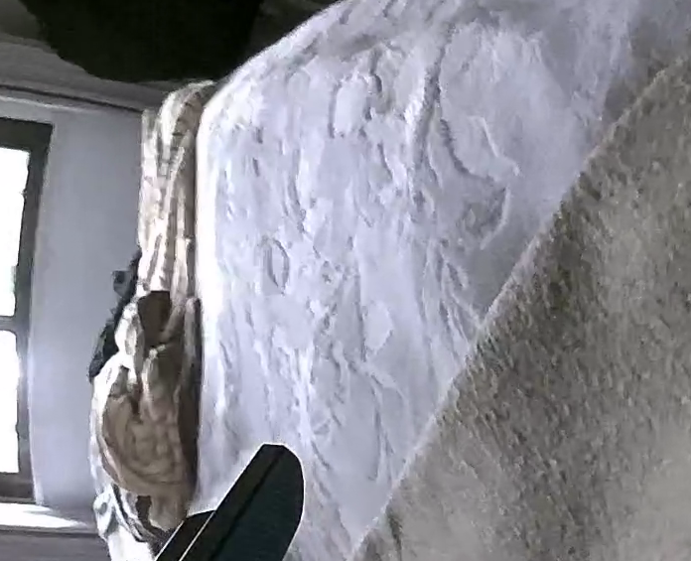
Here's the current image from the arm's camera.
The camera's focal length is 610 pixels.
**Question:** If I'm looking through this camera, how far away is pixel (x=104, y=425)? Roughly is fine.
**Answer:** 720 millimetres

**Question:** Does pixel (x=488, y=198) fall at a range of less than 340 millimetres from the camera?
**Answer:** yes

**Question:** Estimate how far from the lens pixel (x=162, y=245) is. Roughly is fine.
**Answer:** 779 millimetres

